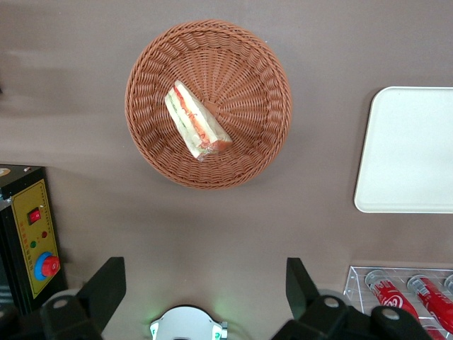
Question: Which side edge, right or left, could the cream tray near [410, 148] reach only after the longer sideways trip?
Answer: left

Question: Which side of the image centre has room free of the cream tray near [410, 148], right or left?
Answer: left

